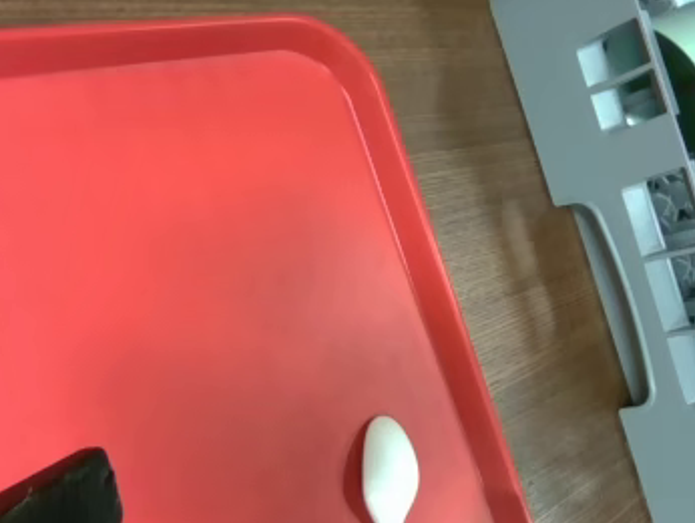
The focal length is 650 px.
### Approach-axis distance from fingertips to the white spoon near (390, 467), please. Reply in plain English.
In the gripper's forward direction, the gap from the tips to the white spoon near (390, 467) measures 17.2 cm.

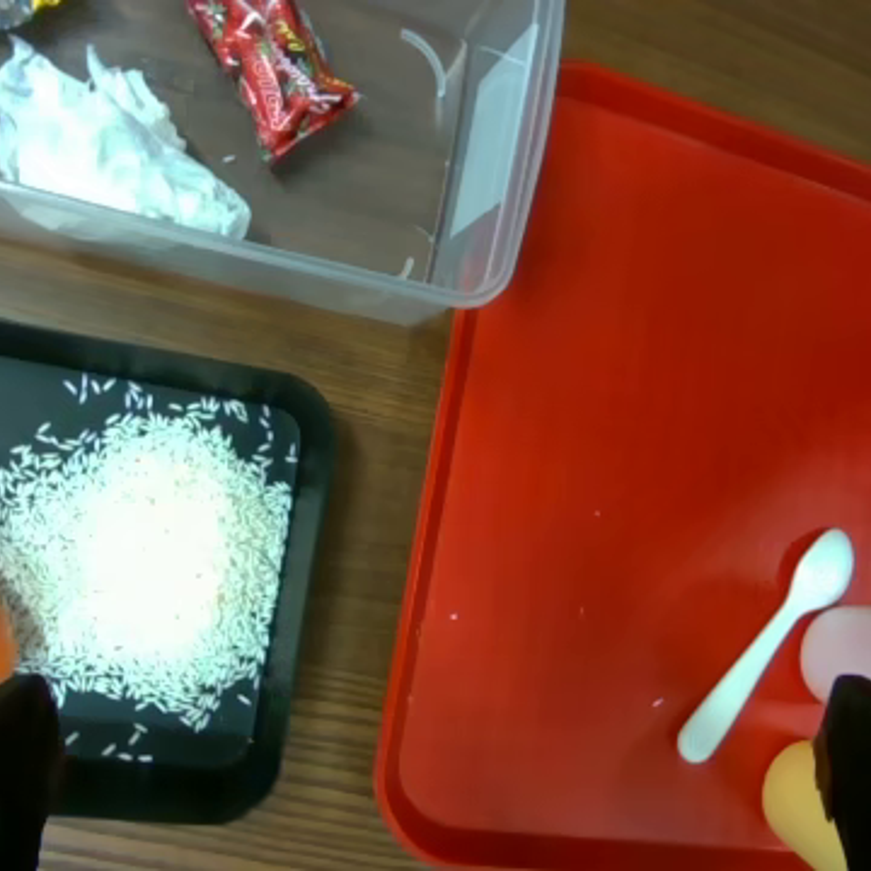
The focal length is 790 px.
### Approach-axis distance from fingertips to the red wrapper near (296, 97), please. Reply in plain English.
In the gripper's forward direction, the gap from the tips to the red wrapper near (296, 97) measures 31.4 cm.

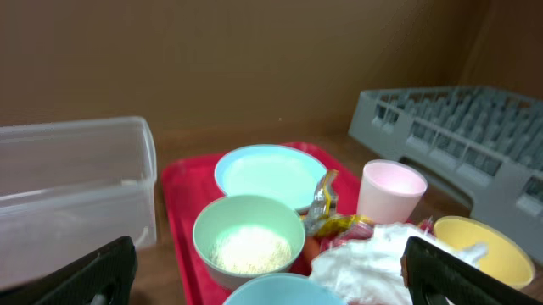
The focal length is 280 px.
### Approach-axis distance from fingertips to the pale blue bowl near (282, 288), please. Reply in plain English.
In the gripper's forward direction, the gap from the tips to the pale blue bowl near (282, 288) measures 9.8 cm.

